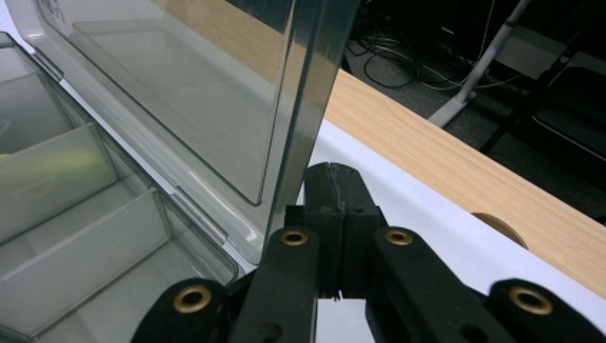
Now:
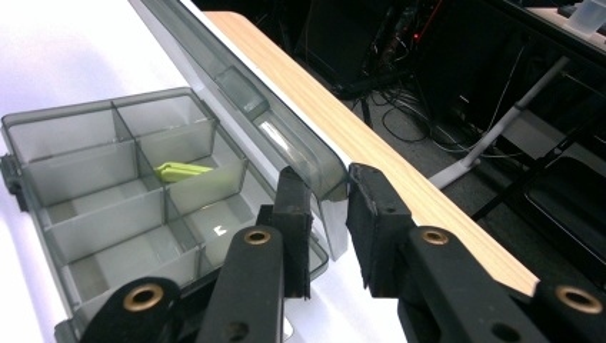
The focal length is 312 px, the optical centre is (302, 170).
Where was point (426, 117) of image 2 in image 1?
[411, 59]
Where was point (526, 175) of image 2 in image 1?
[527, 98]
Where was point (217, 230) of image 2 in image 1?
hidden
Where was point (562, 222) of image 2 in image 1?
[579, 139]
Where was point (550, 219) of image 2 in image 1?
[565, 139]
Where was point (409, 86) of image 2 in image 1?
[387, 29]
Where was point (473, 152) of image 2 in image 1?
[467, 85]
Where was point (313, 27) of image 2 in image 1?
out of view
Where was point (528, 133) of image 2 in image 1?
[523, 52]
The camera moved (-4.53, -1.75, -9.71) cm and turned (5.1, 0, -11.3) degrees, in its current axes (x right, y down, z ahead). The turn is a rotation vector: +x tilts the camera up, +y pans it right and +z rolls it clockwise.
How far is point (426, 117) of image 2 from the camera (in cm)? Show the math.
Same point in image 1: (411, 59)
Lens distortion: small
With the camera's turn undone = (411, 59) rotated by (-5.1, 0, 11.3) degrees = (425, 112)
Shift in y = 112 - 117 = -5 px, too small to triangulate
Estimated depth ~ 178.1 cm
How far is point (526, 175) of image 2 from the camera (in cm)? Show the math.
Same point in image 1: (527, 98)
Lens distortion: small
With the camera's turn undone = (527, 98) rotated by (-5.1, 0, 11.3) degrees = (532, 171)
Shift in x = 532 - 526 = 6 px, too small to triangulate
Estimated depth ~ 92.4 cm
